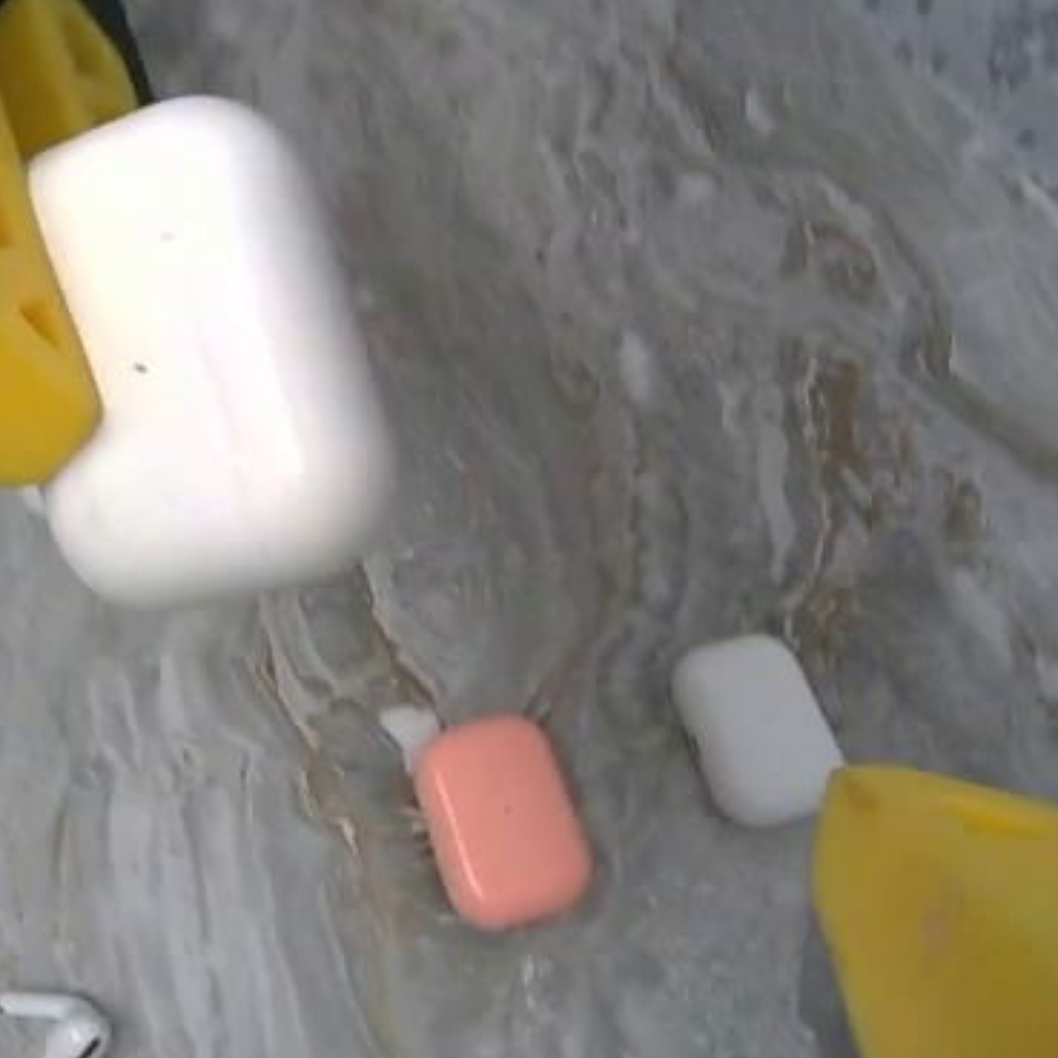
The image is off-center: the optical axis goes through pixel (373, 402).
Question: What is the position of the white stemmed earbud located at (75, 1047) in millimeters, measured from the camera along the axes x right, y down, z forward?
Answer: -79, 172, 296

